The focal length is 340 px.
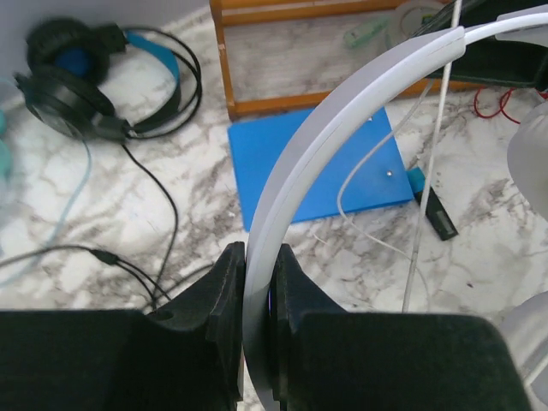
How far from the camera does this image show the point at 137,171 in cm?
46.3

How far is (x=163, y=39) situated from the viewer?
53.0 cm

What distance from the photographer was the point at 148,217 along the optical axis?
442mm

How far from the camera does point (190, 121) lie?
491 mm

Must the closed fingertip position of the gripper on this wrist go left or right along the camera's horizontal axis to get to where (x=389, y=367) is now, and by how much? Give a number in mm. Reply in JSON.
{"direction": "right", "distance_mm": 17}

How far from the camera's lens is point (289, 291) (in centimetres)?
9.1

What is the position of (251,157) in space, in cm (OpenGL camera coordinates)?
(-3.6, 7.2, -46.9)

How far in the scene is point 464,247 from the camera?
0.445 metres

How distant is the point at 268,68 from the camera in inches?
20.66

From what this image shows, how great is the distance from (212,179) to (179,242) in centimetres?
9.7

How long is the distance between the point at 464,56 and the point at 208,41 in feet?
1.470

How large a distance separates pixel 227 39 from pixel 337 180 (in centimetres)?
29.7

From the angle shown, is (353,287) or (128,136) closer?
(353,287)

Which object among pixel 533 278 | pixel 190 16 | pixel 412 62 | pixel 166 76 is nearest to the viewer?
pixel 412 62

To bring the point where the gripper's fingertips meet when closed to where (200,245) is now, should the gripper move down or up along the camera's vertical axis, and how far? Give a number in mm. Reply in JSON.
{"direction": "down", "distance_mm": 27}

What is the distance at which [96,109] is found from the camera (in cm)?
41.7

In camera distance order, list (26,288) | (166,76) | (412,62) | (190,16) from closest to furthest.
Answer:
(412,62), (26,288), (166,76), (190,16)

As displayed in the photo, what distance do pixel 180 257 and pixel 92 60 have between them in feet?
1.018

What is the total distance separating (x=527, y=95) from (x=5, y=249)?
78.5 cm

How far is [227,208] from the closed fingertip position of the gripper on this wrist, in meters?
0.307

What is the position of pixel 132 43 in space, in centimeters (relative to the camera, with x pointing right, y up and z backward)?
(-21.7, 25.0, -49.9)

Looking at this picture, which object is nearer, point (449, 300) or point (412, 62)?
point (412, 62)

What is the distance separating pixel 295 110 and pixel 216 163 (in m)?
0.140

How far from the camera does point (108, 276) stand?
0.416 meters

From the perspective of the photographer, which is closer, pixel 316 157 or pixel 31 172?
pixel 316 157

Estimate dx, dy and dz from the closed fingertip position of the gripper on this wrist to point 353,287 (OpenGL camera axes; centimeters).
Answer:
(10.3, -7.9, -27.4)

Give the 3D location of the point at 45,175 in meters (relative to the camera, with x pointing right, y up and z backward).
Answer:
(-0.317, 0.047, -0.456)
